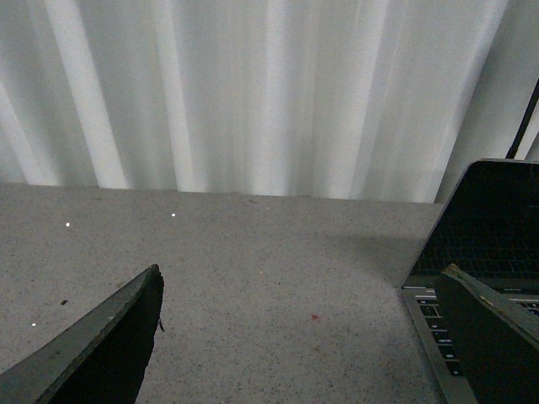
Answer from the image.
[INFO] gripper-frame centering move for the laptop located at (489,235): 23 centimeters to the right, 14 centimeters down
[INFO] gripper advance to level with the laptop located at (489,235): 22 centimeters
